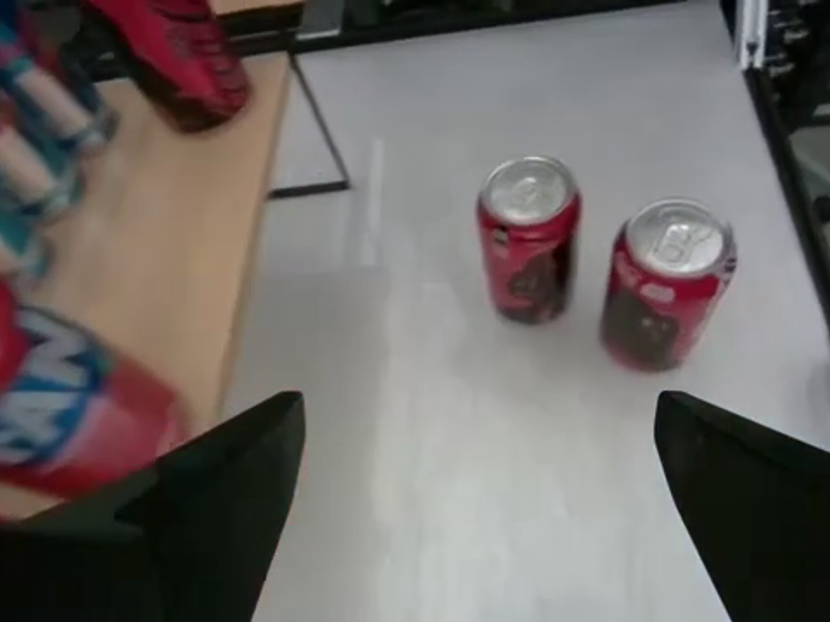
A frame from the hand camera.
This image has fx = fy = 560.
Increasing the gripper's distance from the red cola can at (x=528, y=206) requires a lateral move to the left.
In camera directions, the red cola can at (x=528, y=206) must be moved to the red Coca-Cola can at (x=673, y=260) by 7.1 centimeters to the right, 3.4 centimeters down and 3.1 centimeters back.
